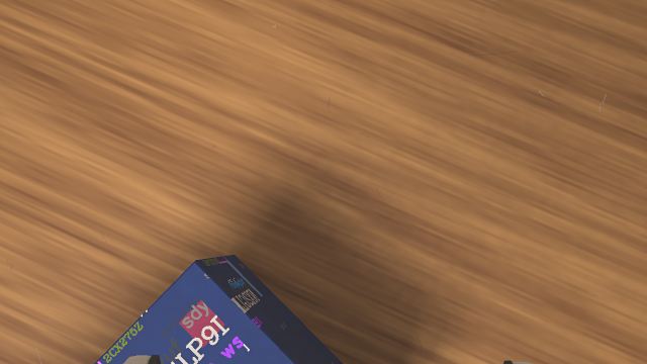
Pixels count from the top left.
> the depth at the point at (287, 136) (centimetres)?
28.5cm
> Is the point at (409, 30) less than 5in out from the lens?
no
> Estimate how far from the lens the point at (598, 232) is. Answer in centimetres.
27.4cm
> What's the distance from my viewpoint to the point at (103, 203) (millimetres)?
282mm
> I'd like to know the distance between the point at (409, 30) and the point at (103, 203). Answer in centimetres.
22.2cm
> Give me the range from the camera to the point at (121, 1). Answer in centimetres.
29.9cm
